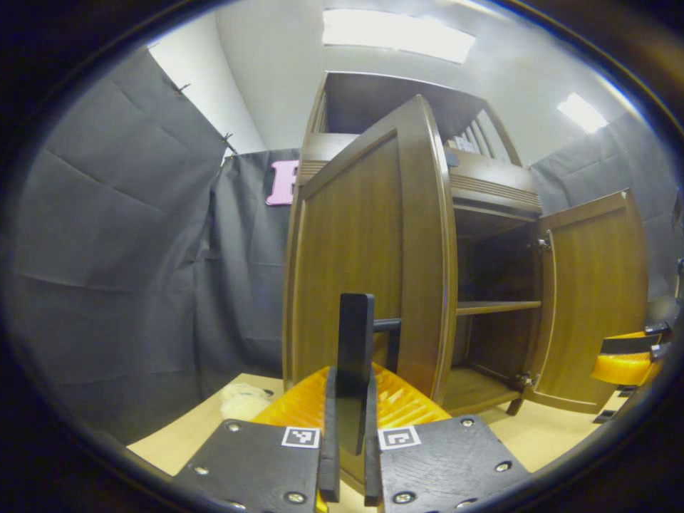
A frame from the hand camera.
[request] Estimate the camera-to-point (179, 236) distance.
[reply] Roughly 16 cm from the viewpoint.
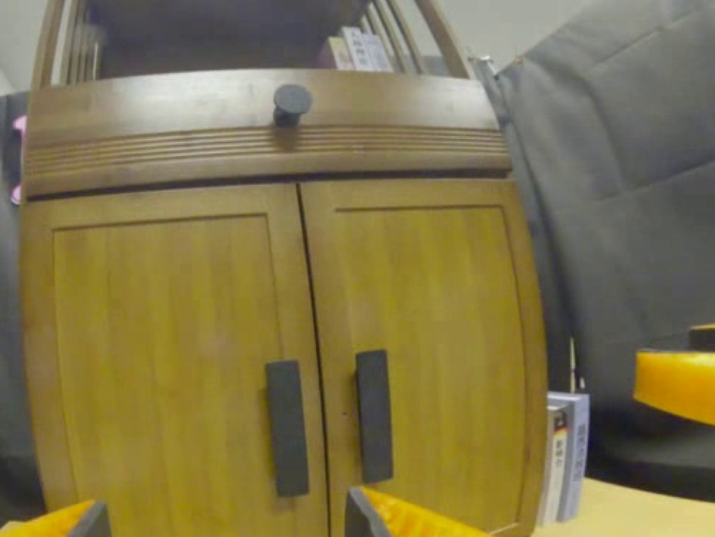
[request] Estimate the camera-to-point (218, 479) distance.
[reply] Roughly 37 cm from the viewpoint.
